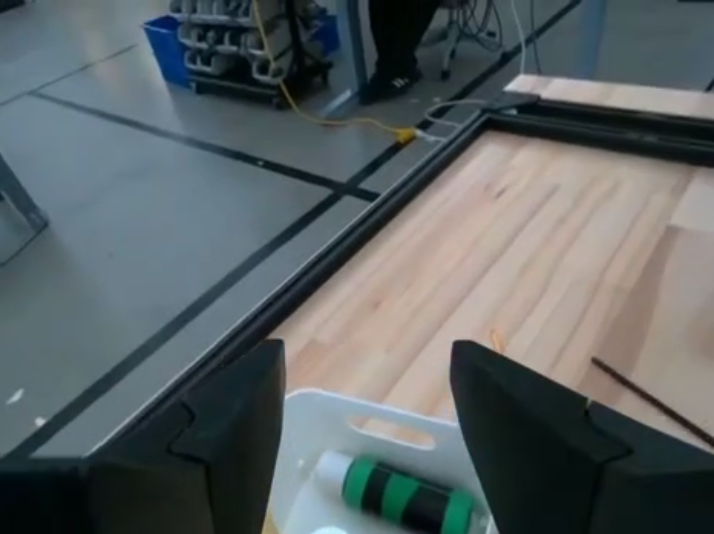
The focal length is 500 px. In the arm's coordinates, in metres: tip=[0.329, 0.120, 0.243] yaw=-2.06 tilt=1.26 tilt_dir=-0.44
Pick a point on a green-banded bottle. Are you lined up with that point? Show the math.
Green-banded bottle: pixel (397, 493)
Spot straight below the gripper: below the image
Offset right in the image: about 0.001 m
Offset up in the image: about 0.081 m
Image right, in the arm's axes = (cos(yaw), sin(yaw)) = (cos(-2.06), sin(-2.06)) = (-0.470, -0.883)
Image up, in the arm's axes = (-sin(yaw), cos(yaw)) = (0.883, -0.470)
Move = offset right * image right + offset up * image up = 0.001 * (-0.470, -0.883) + 0.081 * (0.883, -0.470) = (0.071, -0.039) m
Goal = tip + move = (0.329, 0.120) + (0.071, -0.039) = (0.400, 0.081) m
Distance to move = sqrt(0.071^2 + (-0.039)^2) = 0.081 m
Lined up (within 0.02 m)? 0.081 >= 0.02, so no
